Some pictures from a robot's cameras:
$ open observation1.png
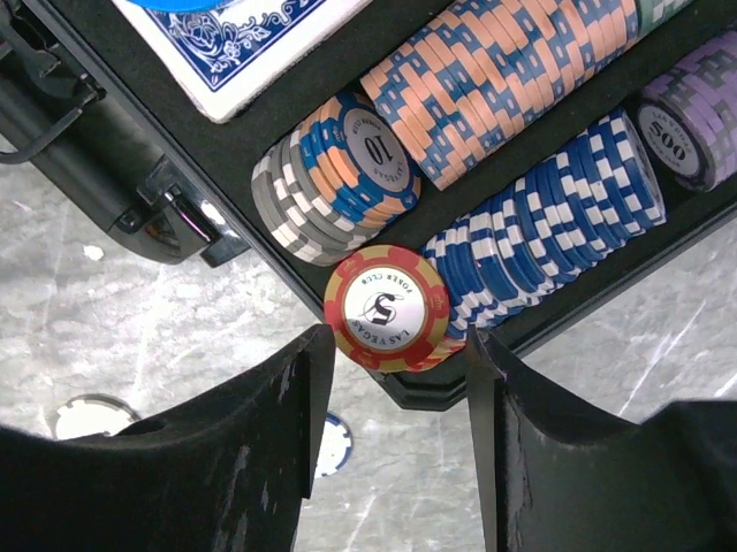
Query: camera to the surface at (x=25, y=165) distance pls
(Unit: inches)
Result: 8.0 inches.
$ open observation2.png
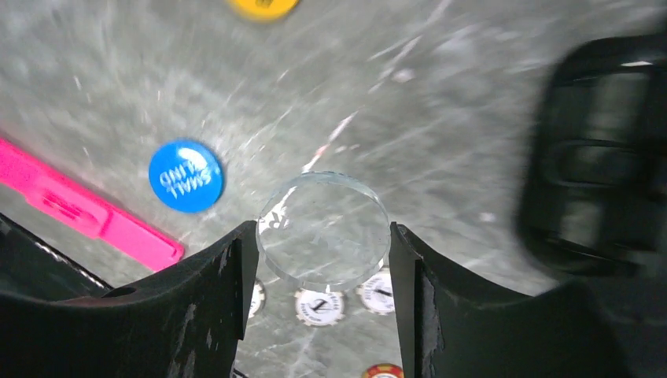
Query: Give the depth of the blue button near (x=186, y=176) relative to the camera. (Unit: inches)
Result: 9.0 inches.
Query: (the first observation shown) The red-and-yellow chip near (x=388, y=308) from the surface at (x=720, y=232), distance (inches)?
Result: 6.5 inches.
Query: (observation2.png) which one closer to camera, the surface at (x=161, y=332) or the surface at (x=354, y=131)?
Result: The surface at (x=161, y=332).
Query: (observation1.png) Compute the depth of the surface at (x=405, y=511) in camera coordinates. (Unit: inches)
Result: 10.5 inches.
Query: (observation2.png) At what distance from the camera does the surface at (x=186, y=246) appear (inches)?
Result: 9.8 inches.
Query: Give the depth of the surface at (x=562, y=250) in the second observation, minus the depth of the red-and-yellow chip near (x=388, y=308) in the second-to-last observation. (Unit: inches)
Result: 2.4 inches.
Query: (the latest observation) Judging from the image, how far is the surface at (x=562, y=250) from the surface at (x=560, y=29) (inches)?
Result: 5.3 inches.
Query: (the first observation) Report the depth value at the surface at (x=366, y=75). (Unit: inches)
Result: 5.5 inches.
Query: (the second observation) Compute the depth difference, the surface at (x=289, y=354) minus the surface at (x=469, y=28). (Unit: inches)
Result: 2.7 inches.
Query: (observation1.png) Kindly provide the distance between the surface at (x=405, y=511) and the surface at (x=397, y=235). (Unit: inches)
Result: 7.0 inches.
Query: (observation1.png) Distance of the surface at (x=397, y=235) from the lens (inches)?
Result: 6.2 inches.
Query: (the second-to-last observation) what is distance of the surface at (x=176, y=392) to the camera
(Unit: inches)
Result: 9.5 inches.
